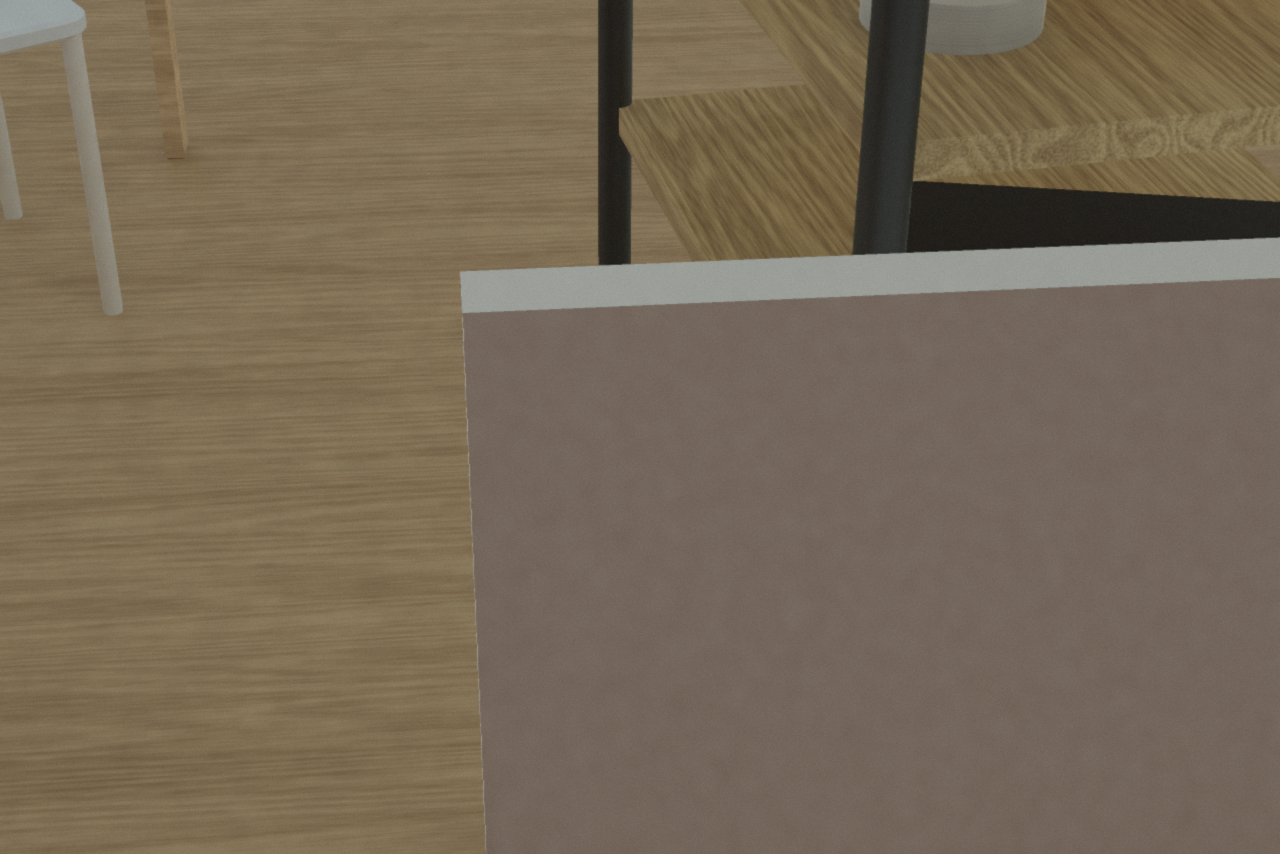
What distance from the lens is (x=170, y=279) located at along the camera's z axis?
2994 millimetres

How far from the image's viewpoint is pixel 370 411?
105.83 inches

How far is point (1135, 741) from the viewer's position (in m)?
0.549

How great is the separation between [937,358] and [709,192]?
0.515 m

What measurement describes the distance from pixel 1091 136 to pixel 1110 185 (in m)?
0.318

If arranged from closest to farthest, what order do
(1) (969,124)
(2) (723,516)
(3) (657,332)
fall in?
(3) (657,332) < (2) (723,516) < (1) (969,124)

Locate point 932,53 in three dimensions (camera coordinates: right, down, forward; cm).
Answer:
(10.8, -13.8, 72.9)

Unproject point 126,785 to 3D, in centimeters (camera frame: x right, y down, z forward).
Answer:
(-53.9, 37.6, 207.2)

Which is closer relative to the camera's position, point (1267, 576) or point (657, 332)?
point (657, 332)

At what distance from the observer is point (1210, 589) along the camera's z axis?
52.1cm

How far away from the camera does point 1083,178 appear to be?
994 mm

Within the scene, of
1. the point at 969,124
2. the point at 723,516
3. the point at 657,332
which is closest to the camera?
the point at 657,332

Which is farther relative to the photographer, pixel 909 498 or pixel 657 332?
pixel 909 498

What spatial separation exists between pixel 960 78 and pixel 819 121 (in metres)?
0.342

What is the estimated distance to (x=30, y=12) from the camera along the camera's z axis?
2.664 meters

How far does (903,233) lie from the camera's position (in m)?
0.674

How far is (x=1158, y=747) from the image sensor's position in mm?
551

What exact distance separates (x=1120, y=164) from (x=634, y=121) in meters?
0.253

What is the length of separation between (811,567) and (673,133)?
22.22 inches

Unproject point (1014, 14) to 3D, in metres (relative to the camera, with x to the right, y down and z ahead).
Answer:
(0.137, -0.151, 0.724)

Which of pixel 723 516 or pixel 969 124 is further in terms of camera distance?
pixel 969 124

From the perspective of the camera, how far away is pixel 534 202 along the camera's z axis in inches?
126.95

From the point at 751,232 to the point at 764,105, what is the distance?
0.490 feet
